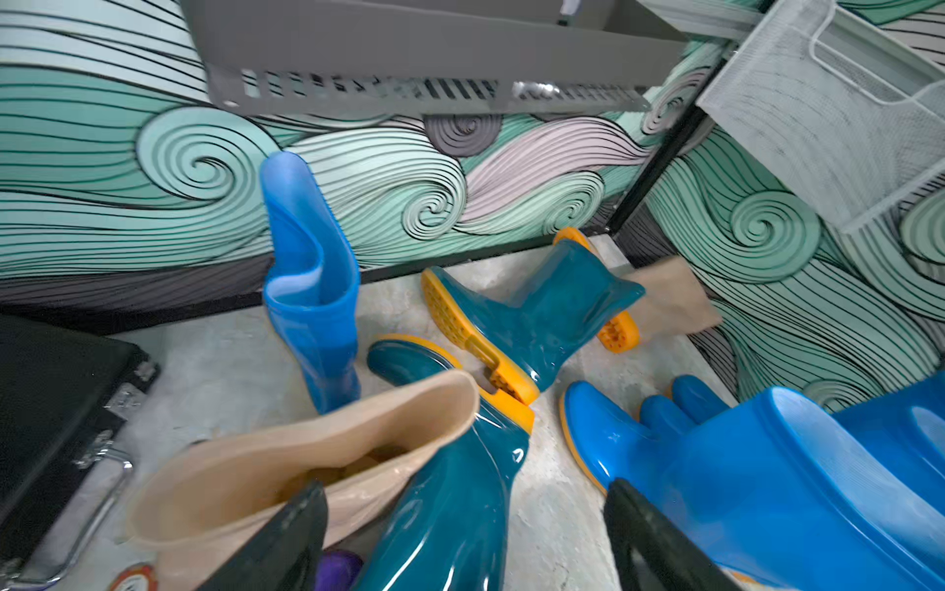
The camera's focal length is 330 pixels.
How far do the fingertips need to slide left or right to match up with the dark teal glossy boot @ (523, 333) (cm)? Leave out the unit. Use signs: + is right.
8.3

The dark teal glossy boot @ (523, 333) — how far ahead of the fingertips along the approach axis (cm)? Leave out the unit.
35.1

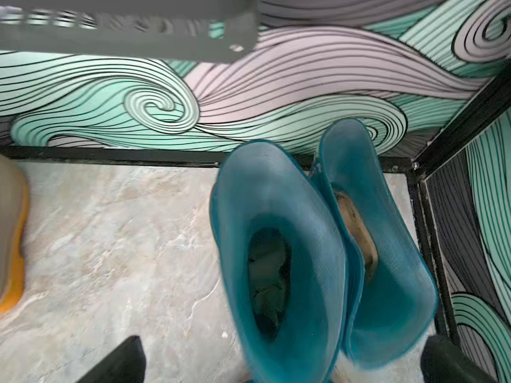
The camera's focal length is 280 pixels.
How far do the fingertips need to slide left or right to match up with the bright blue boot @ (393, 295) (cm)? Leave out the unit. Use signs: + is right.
7.6

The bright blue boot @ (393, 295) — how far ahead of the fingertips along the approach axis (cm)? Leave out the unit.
7.7

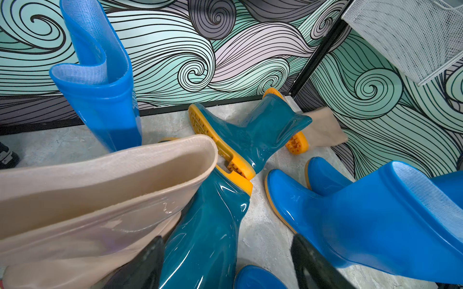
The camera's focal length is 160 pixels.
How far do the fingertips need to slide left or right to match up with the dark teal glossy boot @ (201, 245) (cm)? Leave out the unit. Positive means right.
-4.5

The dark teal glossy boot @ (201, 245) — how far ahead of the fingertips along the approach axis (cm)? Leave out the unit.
11.4

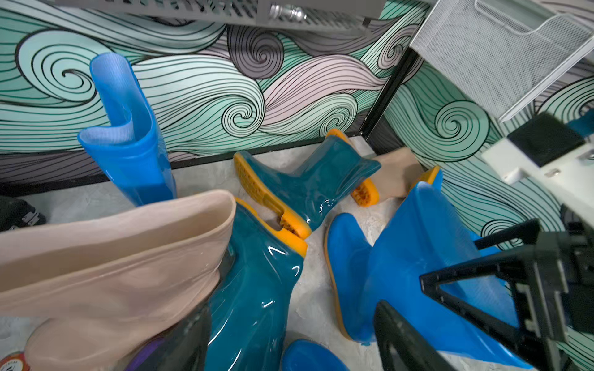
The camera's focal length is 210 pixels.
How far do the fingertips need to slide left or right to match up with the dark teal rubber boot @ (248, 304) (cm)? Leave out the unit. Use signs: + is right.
-6.8

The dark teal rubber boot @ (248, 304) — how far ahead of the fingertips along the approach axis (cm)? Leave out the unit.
14.8

